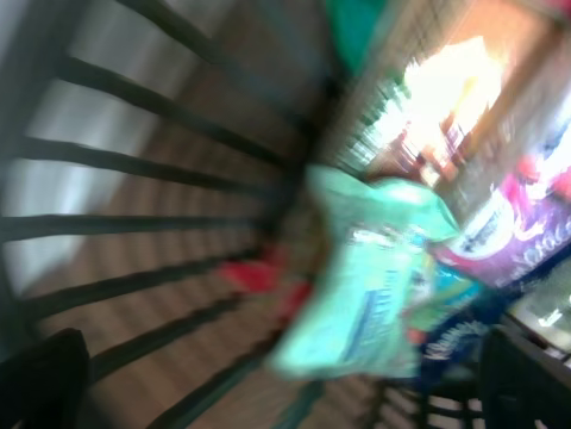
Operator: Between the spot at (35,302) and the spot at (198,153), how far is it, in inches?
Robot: 5.0
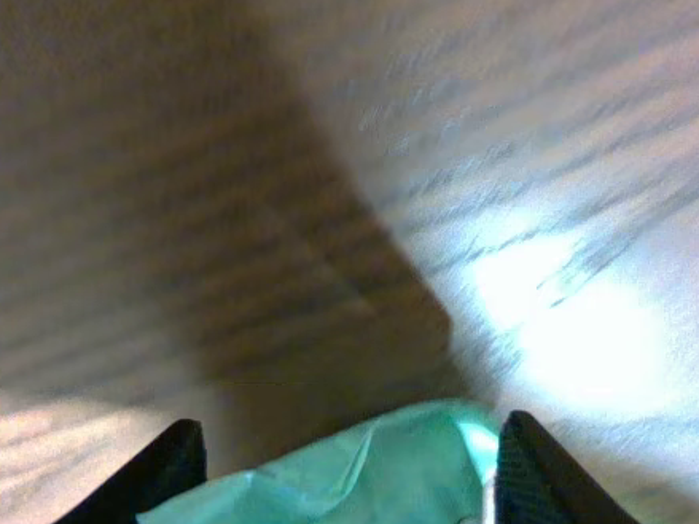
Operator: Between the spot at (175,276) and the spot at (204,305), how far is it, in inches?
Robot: 0.3
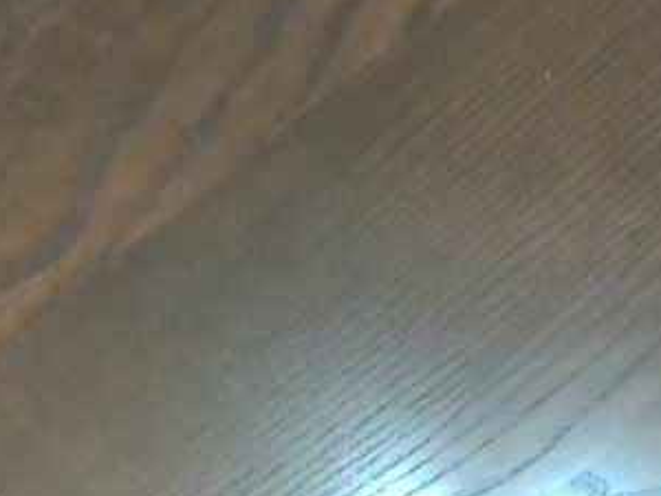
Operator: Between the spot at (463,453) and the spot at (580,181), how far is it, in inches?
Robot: 4.6
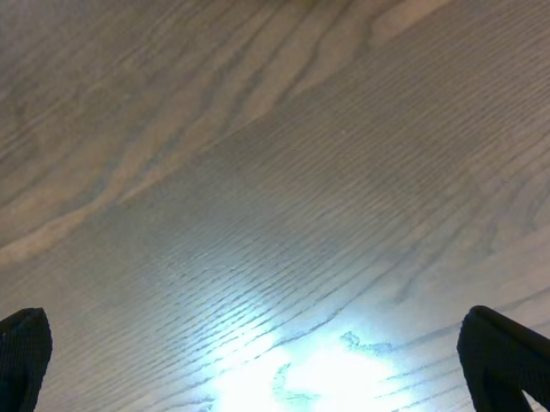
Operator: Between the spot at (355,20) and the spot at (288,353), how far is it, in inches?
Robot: 10.2
